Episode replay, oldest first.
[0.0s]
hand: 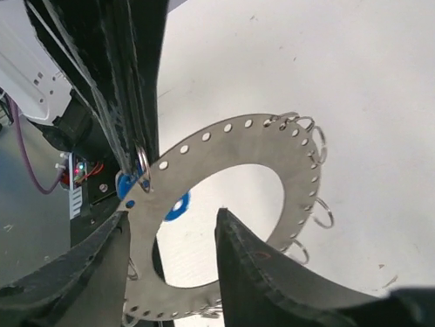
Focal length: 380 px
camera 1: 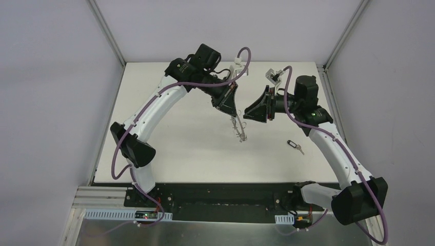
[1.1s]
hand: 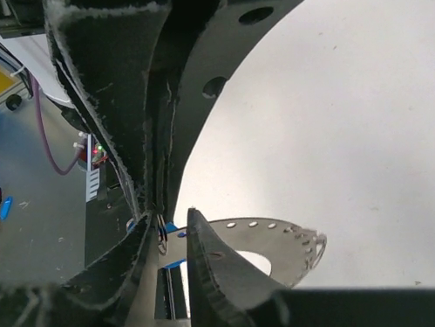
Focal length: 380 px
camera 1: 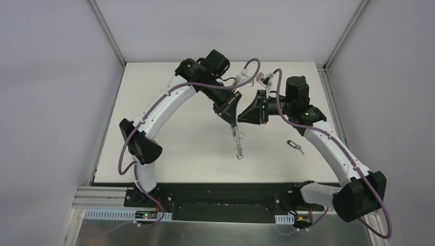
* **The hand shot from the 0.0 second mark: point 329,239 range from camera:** 0.411 metres
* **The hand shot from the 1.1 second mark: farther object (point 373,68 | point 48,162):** point 48,162
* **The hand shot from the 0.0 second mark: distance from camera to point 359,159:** 0.442 metres
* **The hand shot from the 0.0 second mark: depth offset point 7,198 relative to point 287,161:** 0.505 metres
